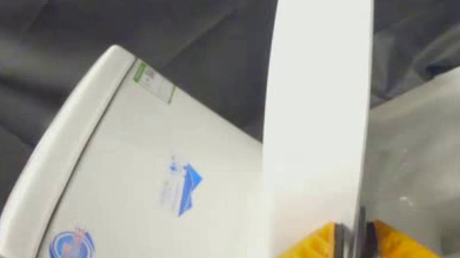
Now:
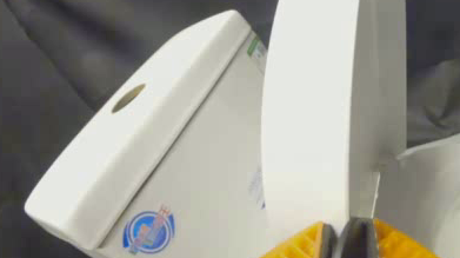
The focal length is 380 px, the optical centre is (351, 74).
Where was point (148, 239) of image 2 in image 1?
[73, 255]
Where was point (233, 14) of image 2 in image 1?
[115, 48]
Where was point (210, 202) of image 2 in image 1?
[123, 218]
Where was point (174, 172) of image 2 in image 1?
[82, 196]
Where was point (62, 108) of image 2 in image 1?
hidden
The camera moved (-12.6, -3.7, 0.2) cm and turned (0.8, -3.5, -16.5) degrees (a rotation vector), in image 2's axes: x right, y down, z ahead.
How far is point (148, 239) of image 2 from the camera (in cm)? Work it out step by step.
Same point in image 1: (73, 255)
Lens distortion: too large to triangulate
Estimated depth ≈ 25.3 cm
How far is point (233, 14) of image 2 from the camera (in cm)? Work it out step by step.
Same point in image 1: (115, 48)
Lens distortion: too large to triangulate
Estimated depth ≈ 48.0 cm
